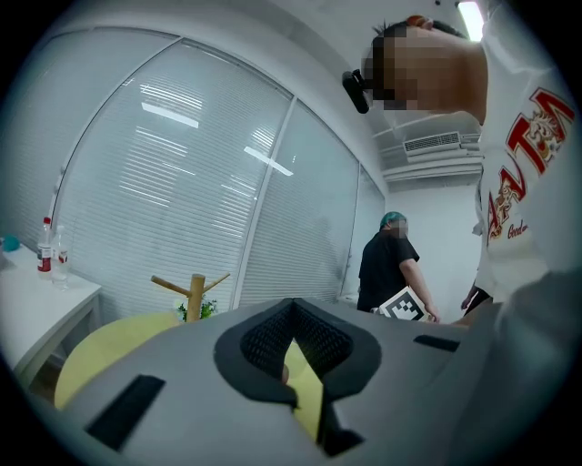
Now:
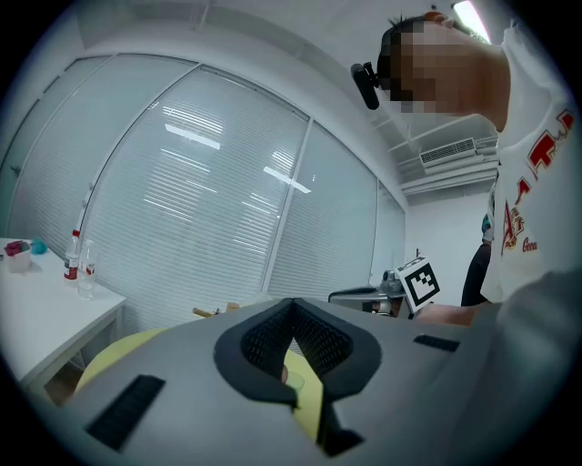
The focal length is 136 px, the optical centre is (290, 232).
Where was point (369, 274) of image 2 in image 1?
[347, 260]
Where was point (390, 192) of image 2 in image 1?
[372, 178]
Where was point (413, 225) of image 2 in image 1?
[393, 212]
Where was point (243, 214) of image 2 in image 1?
[221, 197]
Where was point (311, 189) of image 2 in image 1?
[292, 171]
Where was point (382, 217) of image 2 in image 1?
[363, 202]
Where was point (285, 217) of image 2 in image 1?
[263, 199]
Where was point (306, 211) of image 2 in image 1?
[287, 194]
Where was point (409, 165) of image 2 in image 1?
[392, 152]
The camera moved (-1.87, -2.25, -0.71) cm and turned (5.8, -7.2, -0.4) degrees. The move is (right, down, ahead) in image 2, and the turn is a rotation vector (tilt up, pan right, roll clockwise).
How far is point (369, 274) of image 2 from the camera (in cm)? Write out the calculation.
Same point in image 1: (347, 260)
Lens distortion: too large to triangulate
Depth by eye ≈ 124.1 cm
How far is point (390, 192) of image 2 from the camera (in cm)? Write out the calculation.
Same point in image 1: (372, 178)
Lens distortion: too large to triangulate
Depth by eye ≈ 163.0 cm
